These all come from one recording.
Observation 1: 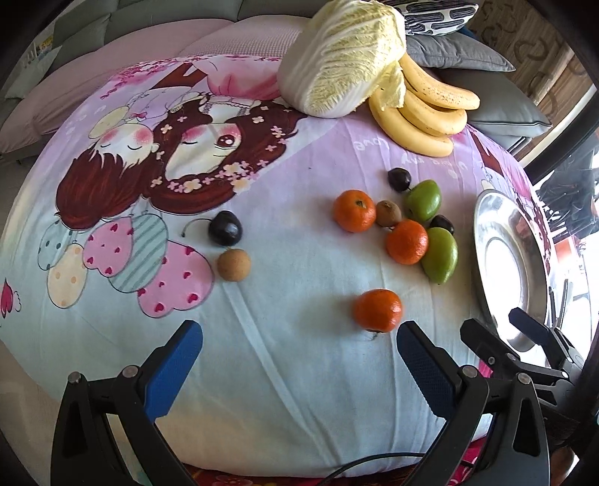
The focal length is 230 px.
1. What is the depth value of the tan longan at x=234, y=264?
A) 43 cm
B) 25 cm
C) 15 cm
C
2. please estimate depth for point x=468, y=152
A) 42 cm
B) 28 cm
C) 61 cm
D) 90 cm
B
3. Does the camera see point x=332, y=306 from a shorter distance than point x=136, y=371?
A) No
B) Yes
A
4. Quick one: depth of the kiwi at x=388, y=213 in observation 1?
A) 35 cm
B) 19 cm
B
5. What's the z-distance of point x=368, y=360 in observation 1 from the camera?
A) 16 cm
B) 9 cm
A
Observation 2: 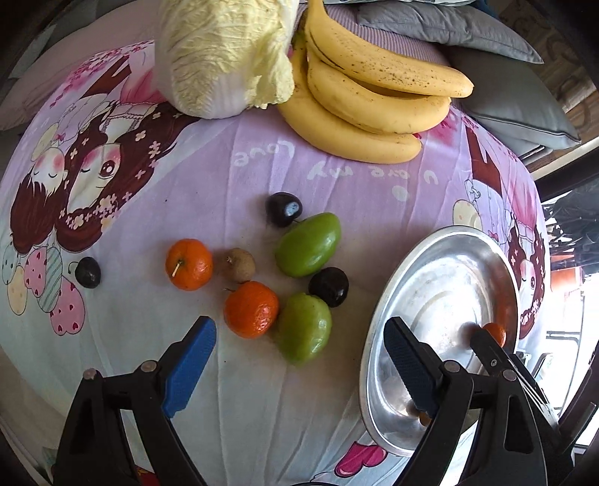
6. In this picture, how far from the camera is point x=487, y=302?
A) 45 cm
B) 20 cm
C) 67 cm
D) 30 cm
B
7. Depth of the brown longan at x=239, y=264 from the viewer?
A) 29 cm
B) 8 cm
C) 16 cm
C
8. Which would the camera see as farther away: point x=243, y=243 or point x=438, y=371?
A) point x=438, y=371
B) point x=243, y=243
B
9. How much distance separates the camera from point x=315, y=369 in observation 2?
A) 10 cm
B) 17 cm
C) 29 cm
B
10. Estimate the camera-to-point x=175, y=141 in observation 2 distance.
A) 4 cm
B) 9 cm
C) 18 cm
C
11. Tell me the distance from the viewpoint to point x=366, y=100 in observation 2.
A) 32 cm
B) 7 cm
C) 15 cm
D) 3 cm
C
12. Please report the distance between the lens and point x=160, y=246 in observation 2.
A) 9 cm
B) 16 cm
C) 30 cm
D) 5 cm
B
